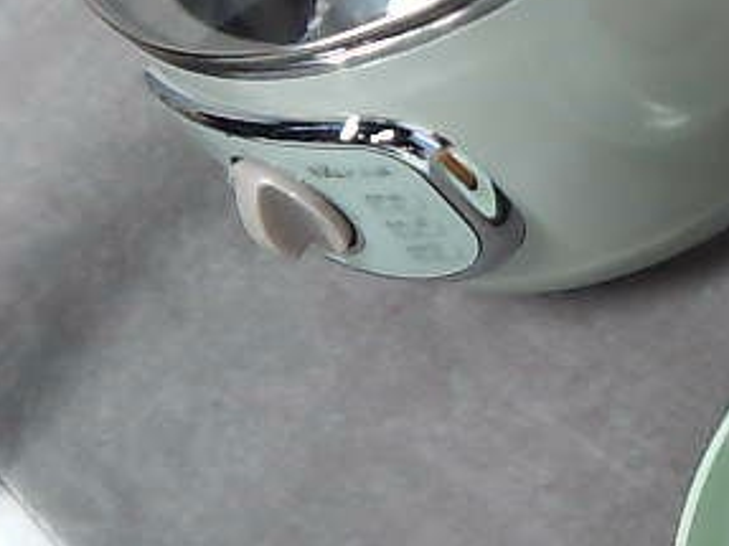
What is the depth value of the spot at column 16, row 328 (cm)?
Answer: About 53.1 centimeters from the camera.
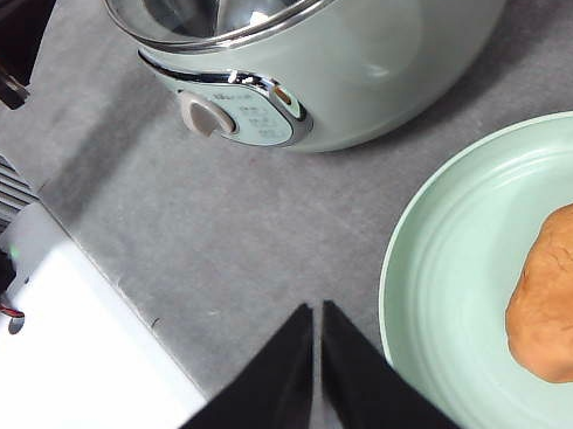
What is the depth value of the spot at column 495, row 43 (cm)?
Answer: About 34.4 centimeters from the camera.
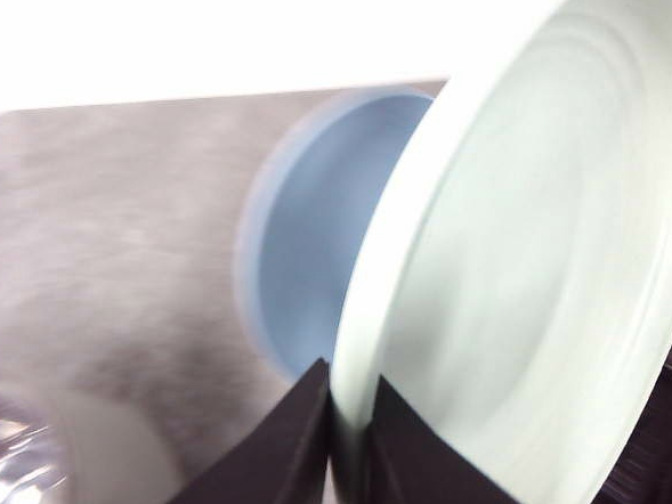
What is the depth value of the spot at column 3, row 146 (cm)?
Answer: About 79.7 centimeters from the camera.
